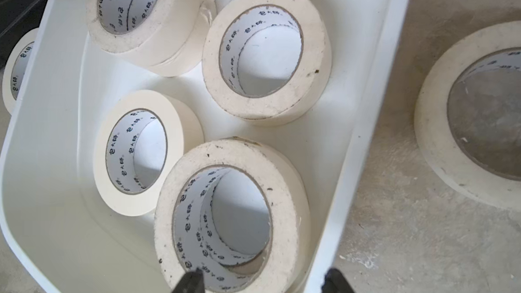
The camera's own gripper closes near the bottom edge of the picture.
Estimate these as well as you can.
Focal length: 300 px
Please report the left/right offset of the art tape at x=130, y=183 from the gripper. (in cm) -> 13.9 centimeters left.
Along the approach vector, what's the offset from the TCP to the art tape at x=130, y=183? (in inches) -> 7.5 inches.
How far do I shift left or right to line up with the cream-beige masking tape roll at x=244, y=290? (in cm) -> 1.0 centimeters left.
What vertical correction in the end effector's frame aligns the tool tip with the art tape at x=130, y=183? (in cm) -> 11.2 centimeters down.
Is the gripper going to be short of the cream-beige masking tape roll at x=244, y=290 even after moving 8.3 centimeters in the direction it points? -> No.
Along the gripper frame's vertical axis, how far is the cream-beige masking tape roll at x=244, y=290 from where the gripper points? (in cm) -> 9.2 centimeters down.
